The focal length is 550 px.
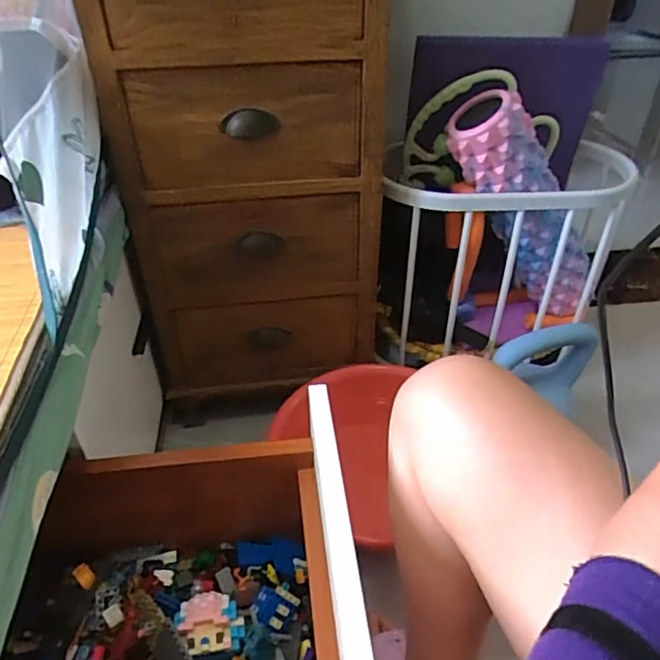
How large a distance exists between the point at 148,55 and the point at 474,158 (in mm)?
467

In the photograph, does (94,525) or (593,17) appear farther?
(593,17)

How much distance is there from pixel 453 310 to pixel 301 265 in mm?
308

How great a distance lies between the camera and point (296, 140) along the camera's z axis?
2.496ft

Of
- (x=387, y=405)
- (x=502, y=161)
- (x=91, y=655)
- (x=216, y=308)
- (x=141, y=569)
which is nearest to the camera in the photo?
(x=91, y=655)

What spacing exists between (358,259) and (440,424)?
0.460 m

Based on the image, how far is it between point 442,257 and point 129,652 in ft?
2.450

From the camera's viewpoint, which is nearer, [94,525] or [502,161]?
[94,525]

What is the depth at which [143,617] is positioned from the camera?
57.0cm

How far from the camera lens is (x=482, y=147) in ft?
2.613

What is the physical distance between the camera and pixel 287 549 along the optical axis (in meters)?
0.684

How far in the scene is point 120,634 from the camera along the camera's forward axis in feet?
1.890

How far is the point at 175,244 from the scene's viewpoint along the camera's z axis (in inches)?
32.51

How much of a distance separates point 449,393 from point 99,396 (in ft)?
2.262

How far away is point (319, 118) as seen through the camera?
74.6cm

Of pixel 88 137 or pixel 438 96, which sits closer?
pixel 88 137

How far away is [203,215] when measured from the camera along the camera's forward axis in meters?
0.798

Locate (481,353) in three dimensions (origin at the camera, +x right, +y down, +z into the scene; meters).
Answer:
(0.284, 0.043, 1.026)

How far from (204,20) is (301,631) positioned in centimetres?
70.6

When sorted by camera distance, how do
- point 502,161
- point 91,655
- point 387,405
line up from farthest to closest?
1. point 387,405
2. point 502,161
3. point 91,655

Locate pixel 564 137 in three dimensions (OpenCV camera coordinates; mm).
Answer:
(400, -327, 936)

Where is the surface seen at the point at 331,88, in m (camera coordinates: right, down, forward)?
(0.001, -0.315, 0.716)

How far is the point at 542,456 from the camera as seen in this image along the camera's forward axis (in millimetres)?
459
